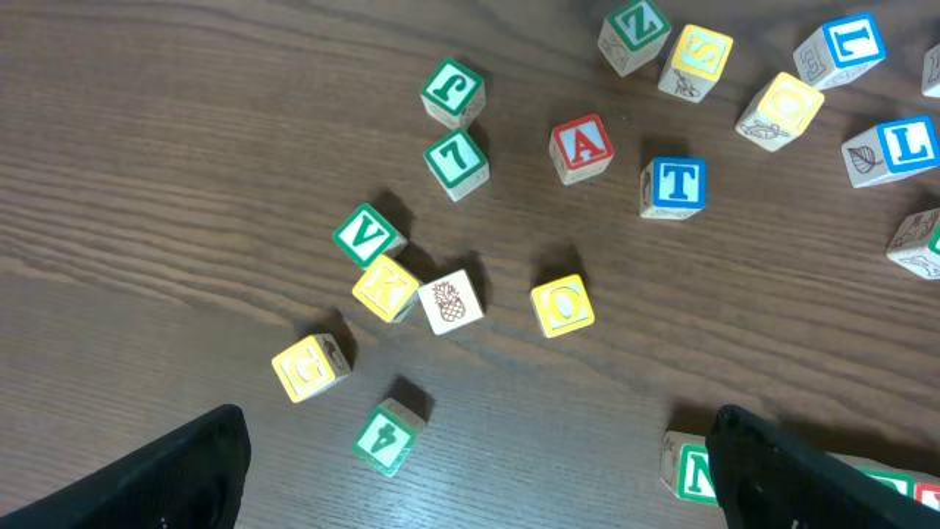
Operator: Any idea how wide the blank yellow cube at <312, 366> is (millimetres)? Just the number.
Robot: 38
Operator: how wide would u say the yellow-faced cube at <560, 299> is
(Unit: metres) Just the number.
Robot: 0.030
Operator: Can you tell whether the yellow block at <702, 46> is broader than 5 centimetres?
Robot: no
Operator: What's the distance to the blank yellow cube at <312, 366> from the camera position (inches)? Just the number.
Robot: 11.0
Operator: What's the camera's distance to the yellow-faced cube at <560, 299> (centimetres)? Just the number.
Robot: 27.5
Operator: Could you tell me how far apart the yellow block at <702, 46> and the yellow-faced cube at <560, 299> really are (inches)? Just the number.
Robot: 6.9
